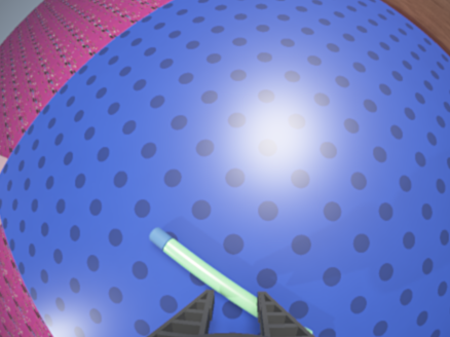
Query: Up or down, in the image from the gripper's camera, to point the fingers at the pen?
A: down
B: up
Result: B
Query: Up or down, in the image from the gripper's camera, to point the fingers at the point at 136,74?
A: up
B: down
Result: A
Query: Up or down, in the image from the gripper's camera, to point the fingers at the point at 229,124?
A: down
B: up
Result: B
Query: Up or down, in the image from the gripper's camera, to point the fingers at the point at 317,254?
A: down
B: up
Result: B
